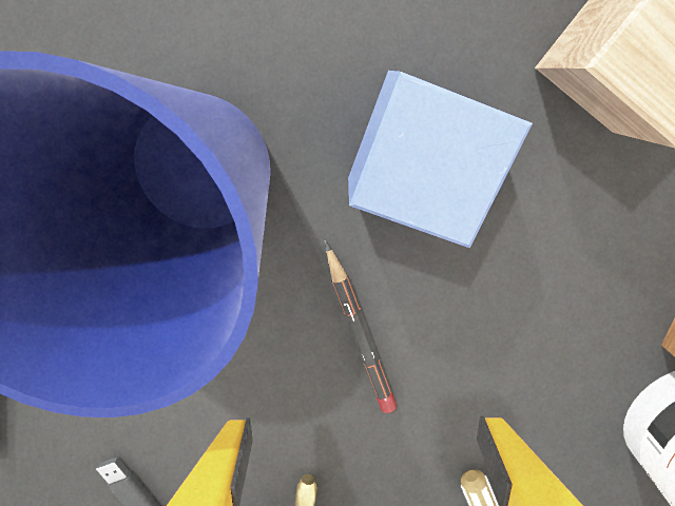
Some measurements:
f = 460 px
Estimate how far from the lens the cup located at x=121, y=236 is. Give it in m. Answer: about 0.174 m
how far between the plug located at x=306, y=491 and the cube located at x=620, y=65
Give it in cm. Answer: about 24.0 cm
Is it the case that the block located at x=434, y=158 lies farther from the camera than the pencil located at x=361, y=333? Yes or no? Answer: no
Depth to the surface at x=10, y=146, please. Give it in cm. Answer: about 12.4 cm
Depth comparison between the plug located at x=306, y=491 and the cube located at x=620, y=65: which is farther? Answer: the plug
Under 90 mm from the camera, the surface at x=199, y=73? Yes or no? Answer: no
